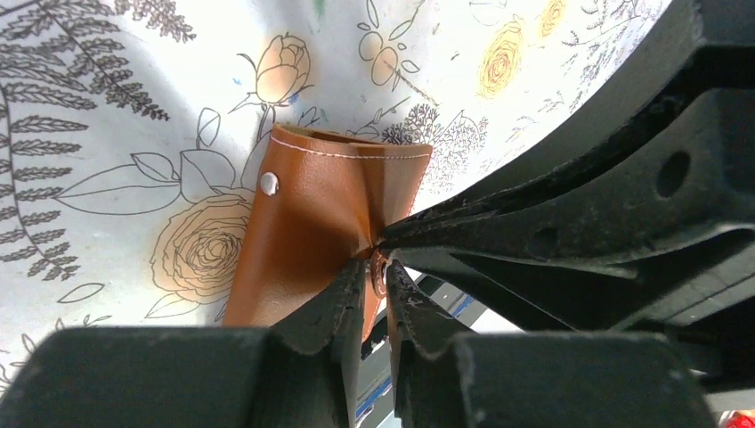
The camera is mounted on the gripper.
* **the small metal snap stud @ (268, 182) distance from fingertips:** 6cm
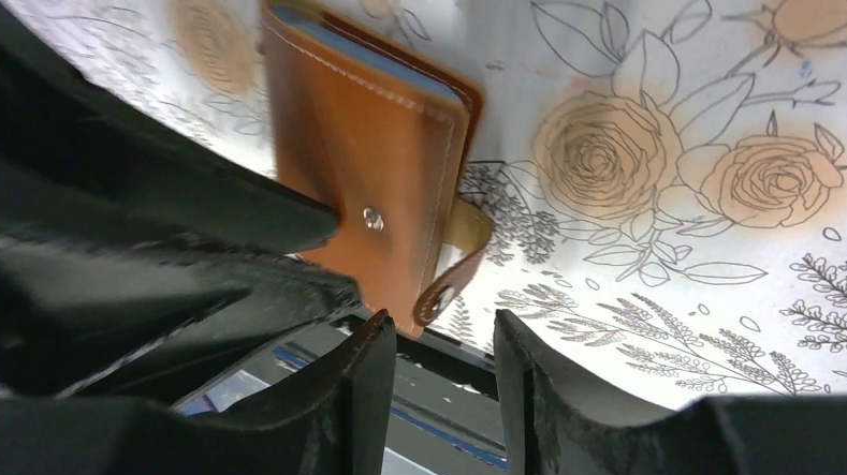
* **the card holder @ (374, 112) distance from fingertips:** 7cm
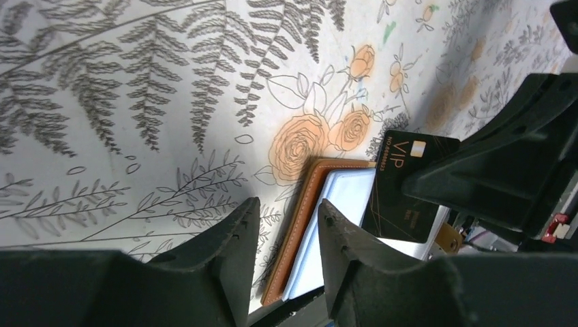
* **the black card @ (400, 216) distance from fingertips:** 11cm
